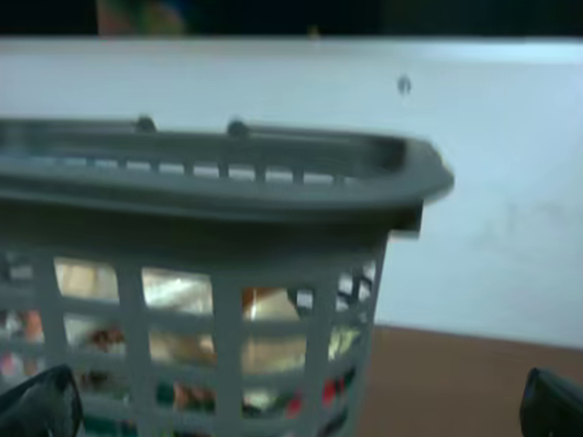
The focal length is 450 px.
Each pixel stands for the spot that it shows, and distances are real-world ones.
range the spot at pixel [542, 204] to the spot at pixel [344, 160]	32.7 cm
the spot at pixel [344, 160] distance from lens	38.8 cm
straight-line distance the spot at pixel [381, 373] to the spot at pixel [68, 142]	42.4 cm
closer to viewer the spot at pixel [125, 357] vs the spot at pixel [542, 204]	The spot at pixel [125, 357]
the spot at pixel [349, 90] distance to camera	58.1 cm
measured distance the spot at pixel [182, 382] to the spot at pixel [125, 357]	2.4 cm
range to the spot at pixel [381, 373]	52.0 cm
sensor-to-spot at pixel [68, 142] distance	44.8 cm
